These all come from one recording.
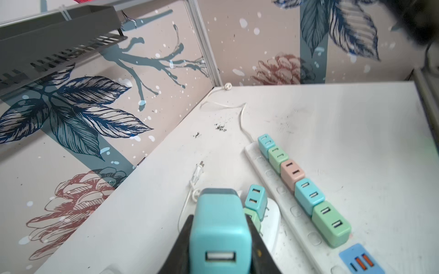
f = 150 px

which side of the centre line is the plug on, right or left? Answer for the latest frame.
right
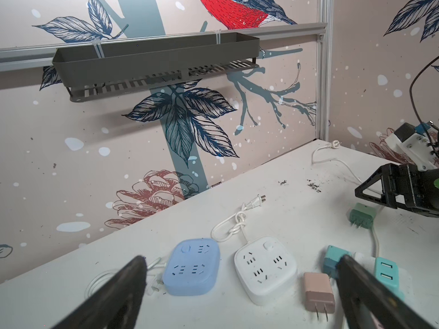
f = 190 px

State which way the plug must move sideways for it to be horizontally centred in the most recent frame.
left
